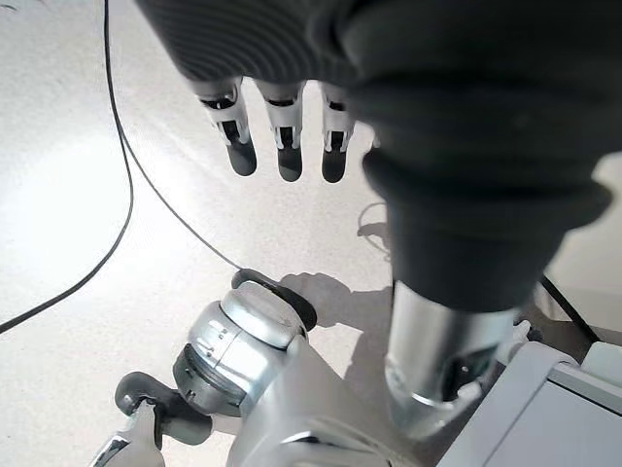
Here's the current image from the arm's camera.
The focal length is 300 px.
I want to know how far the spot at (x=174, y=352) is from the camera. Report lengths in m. 0.572 m
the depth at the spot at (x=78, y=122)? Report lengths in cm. 54.7 cm
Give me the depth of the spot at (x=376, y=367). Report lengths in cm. 64.2 cm
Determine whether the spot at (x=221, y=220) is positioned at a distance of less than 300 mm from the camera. No
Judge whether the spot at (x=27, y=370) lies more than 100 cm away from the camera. No
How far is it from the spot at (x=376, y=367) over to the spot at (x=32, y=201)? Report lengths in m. 0.727 m
